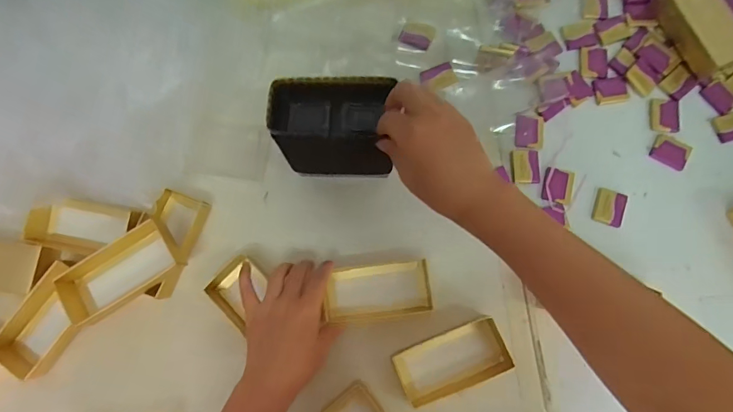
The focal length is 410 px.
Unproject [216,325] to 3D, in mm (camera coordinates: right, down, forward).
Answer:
(-171, 137, 473)

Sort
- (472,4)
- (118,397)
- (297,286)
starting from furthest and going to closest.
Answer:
(472,4)
(118,397)
(297,286)

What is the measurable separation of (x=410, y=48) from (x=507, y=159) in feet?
0.60

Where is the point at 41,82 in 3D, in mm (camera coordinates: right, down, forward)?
(-337, -128, 428)

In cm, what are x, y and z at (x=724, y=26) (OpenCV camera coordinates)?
(42.3, -21.2, 48.8)

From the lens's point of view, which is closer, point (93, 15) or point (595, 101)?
point (93, 15)

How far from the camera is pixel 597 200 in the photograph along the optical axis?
0.48 meters

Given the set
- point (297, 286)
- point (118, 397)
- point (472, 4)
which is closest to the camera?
point (297, 286)

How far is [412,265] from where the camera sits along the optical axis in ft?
1.52

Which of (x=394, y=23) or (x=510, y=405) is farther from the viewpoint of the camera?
(x=394, y=23)

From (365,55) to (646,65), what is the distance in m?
0.35

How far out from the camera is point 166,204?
48.4 centimetres

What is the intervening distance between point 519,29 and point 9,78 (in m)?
0.58

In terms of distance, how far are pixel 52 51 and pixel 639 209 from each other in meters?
0.66

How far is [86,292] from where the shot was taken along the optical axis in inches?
17.46

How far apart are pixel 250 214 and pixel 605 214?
0.41 m

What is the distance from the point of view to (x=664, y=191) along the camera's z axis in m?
0.48

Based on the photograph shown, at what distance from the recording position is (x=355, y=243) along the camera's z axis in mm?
472

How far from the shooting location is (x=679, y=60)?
1.683ft

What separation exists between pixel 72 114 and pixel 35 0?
116 millimetres

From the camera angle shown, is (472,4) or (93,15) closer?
(93,15)

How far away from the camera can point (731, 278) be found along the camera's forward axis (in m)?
0.46

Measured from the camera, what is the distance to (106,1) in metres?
0.42
